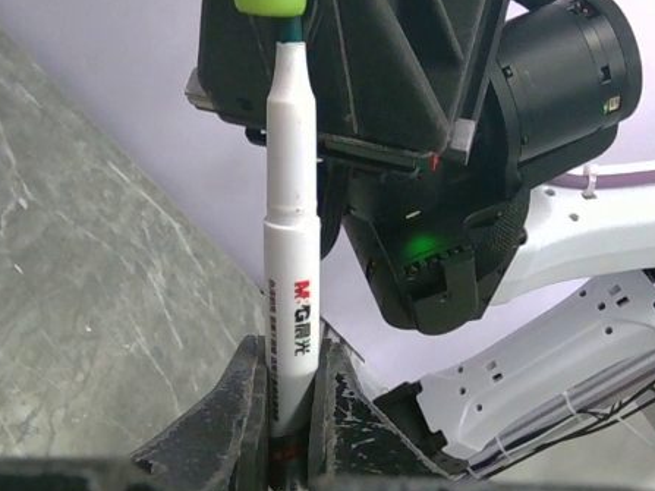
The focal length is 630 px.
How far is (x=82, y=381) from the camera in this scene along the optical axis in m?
0.447

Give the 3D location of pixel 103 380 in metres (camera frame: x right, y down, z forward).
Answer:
(-0.166, 0.100, 0.463)

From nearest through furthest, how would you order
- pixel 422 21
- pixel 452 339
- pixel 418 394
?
1. pixel 422 21
2. pixel 418 394
3. pixel 452 339

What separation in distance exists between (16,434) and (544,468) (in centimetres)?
84.3

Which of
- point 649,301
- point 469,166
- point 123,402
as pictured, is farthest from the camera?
point 123,402

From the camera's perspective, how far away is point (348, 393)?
0.103 meters

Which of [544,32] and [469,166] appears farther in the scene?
[469,166]

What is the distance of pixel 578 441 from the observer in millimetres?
966

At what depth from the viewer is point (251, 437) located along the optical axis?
0.087 meters

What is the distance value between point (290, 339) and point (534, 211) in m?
0.232

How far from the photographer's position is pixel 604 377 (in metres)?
0.761

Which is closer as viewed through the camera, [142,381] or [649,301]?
[649,301]

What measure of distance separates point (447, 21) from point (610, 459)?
1.012 metres

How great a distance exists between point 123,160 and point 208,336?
22.7 centimetres

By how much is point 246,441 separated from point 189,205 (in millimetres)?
718

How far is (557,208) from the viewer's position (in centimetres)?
32.3

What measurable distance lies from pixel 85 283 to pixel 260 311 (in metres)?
0.240

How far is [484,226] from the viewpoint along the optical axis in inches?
11.19

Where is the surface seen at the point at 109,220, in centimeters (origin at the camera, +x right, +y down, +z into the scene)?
(-20.6, -2.3, 60.0)

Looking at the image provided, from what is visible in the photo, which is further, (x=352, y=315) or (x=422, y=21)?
(x=352, y=315)

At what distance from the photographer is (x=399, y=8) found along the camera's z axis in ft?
0.456

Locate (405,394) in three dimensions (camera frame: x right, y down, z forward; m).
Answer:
(0.063, 0.122, 0.512)

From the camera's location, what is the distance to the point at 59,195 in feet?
1.852
